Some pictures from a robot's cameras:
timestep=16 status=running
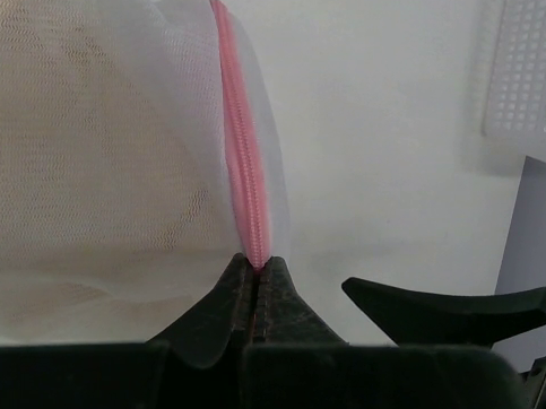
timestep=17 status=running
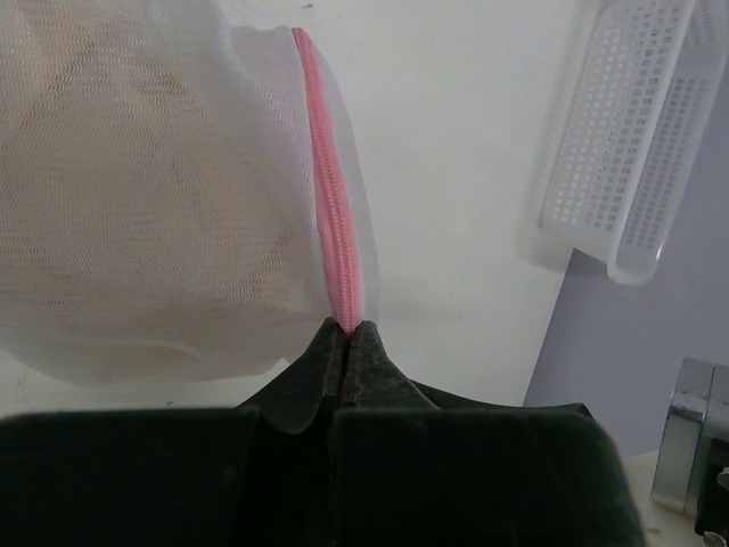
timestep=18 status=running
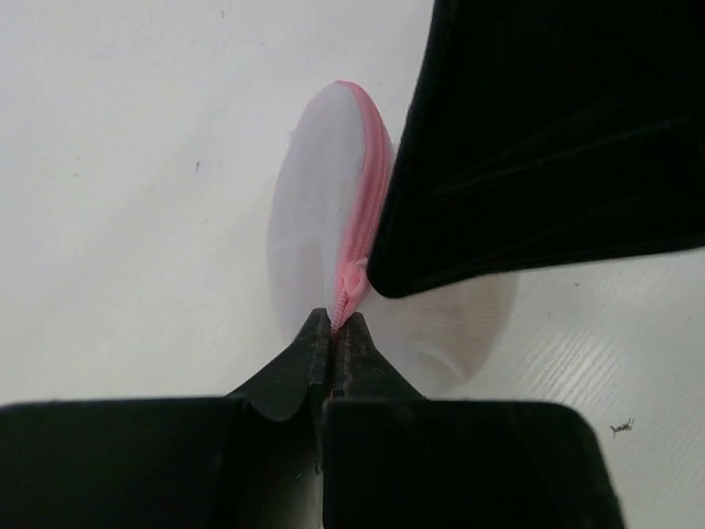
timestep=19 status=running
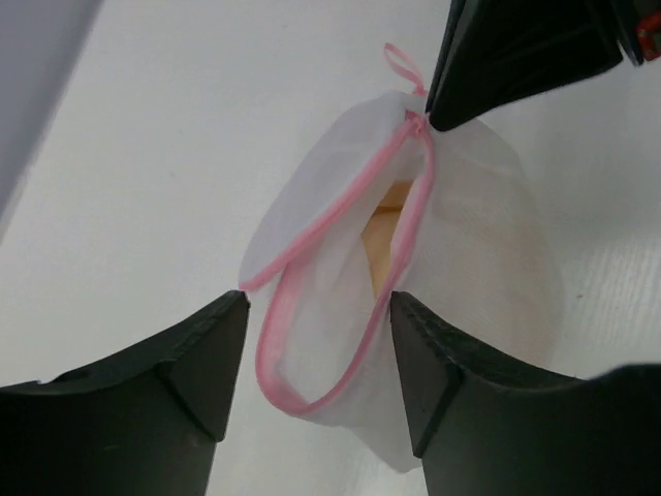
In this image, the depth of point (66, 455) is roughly 5.5 cm.
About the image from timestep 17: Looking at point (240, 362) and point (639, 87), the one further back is point (639, 87).
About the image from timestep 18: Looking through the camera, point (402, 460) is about 3.1 cm away.
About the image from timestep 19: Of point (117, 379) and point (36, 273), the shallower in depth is point (117, 379).
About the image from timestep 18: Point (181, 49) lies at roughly 36.2 cm from the camera.
